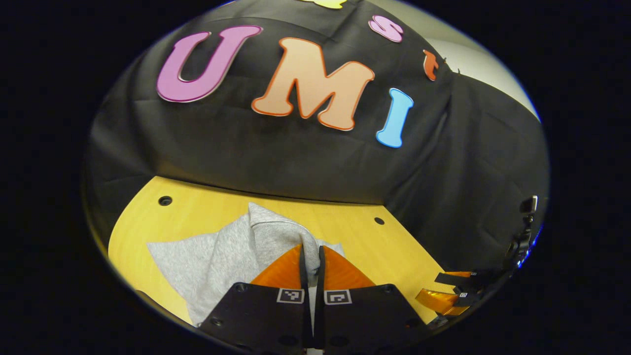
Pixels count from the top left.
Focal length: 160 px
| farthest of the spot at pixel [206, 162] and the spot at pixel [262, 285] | spot at pixel [206, 162] |
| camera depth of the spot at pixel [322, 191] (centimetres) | 60.0 |
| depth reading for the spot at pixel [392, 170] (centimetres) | 61.9 |
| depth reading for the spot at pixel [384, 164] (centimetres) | 59.2 |
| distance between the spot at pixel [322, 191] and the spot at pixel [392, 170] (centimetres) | 31.8 |
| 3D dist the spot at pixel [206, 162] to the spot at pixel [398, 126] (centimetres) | 69.9 |
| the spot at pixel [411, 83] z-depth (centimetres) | 40.9 |
